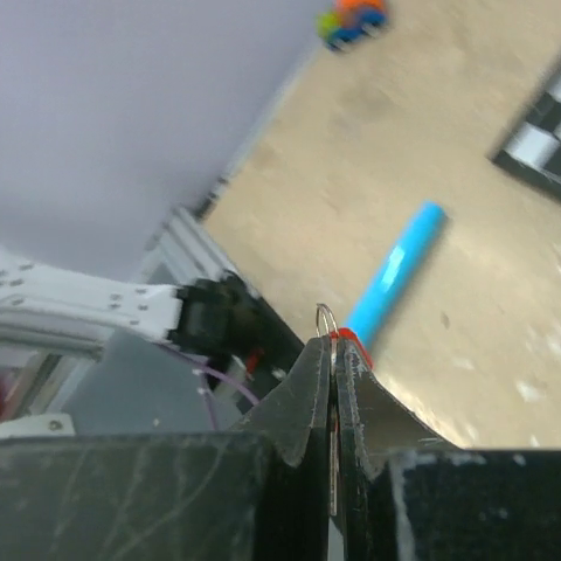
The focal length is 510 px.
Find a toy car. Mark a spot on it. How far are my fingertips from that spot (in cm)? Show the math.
Where the fingertips would meet: pixel (332, 377), depth ≈ 14.8 cm
Toy car: pixel (341, 32), depth ≈ 71.3 cm
Ahead = object depth - fingertip depth = 71.3 - 14.8 = 56.5 cm
Right of the fingertips ≈ 0.6 cm
Down from the fingertips ≈ -38.7 cm
Straight-line distance = sqrt(ahead^2 + right^2 + down^2) = sqrt(56.5^2 + 0.6^2 + (-38.7)^2) = 68.5 cm
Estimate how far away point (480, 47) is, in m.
0.610
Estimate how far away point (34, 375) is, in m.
1.028
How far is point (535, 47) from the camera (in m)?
0.570
